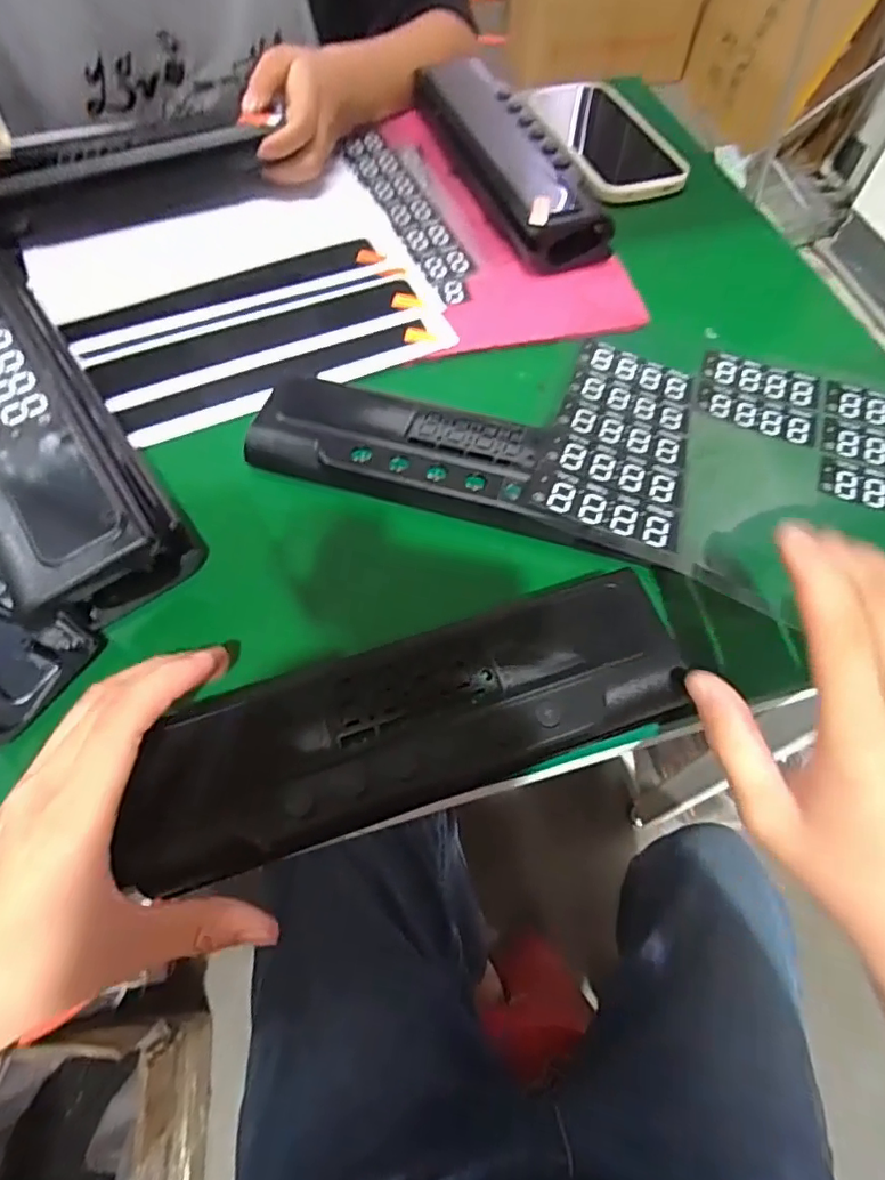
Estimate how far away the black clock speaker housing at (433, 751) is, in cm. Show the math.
Endpoints: (112, 838), (675, 645)
Physical span ≈ 26.6 cm
Apparent span = √((675 - 112)² + (838 - 645)²) = 595 px
Focal length ≈ 640 px
Distance from the camera = focal length × physical span / apparent span = 640 × 26.6 / 595 = 28.6 cm
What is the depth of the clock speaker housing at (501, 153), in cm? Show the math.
Endpoints: (442, 65), (586, 265)
Physical span ≈ 19.2 cm
Apparent span = √((586 - 442)² + (265 - 65)²) = 246 px
Distance from the camera = focal length × physical span / apparent span = 640 × 19.2 / 246 = 50.0 cm
